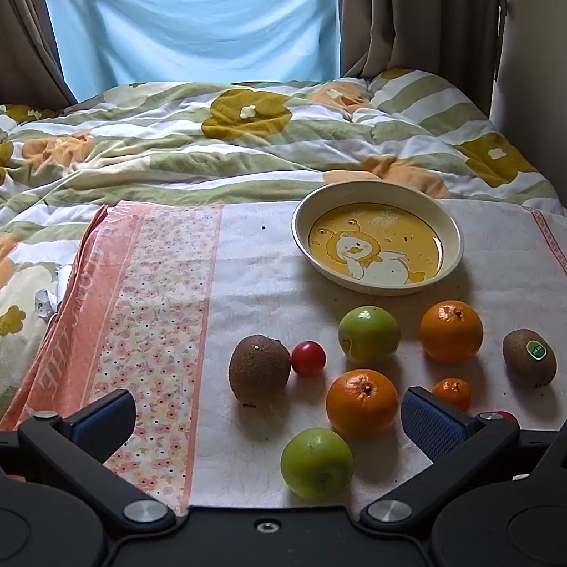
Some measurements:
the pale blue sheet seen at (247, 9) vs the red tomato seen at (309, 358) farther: the pale blue sheet
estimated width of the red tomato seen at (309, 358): 3.1cm
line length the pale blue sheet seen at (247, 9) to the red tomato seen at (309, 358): 153.6cm
